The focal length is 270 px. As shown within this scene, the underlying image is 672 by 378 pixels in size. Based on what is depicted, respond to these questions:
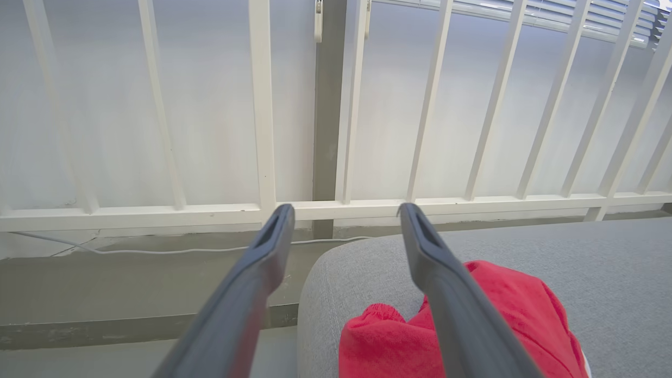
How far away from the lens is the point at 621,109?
2.947 feet

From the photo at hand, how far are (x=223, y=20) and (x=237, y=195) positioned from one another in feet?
1.679

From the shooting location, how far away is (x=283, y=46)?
75.6 cm

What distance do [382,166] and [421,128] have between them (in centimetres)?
29.3

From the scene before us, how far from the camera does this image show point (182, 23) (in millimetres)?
682

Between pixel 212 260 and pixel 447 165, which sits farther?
pixel 447 165

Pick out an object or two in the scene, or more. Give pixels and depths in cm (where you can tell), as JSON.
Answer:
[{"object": "white railing", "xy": [261, 104], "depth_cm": 56.5}, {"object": "seat", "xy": [614, 267], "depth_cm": 33.8}, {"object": "cable", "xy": [152, 252]}, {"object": "garment", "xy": [532, 316], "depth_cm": 16.7}]

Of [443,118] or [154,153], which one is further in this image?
[443,118]

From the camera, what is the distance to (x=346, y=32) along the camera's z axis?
720mm

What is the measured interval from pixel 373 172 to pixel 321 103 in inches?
12.45

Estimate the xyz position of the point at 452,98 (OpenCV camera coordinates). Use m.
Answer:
(0.396, -0.306, 0.894)

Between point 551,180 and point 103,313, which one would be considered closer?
point 103,313

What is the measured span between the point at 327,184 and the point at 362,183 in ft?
0.478

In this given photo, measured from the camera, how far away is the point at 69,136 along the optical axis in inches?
20.58

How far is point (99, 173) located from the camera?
0.781 meters

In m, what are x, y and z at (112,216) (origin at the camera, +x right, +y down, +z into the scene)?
(-0.507, 0.064, 0.590)

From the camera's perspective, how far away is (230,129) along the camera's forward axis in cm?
80.9

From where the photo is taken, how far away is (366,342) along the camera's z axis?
209mm
